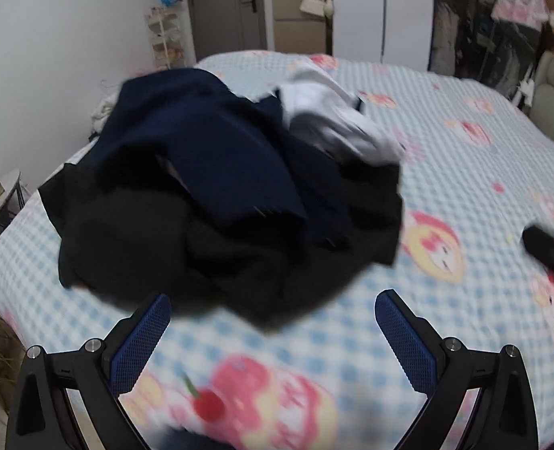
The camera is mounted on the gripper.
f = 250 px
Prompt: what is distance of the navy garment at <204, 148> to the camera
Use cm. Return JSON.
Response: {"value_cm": 19.7}

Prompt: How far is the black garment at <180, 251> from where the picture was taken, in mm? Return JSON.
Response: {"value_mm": 179}

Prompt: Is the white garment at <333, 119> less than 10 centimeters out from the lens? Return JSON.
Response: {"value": false}

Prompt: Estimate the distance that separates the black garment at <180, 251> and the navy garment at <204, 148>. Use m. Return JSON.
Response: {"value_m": 0.089}

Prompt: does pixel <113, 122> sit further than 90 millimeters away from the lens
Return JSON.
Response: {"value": true}

